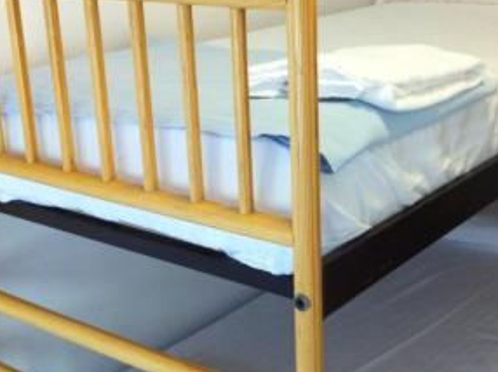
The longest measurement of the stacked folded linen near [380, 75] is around 0.56 m.
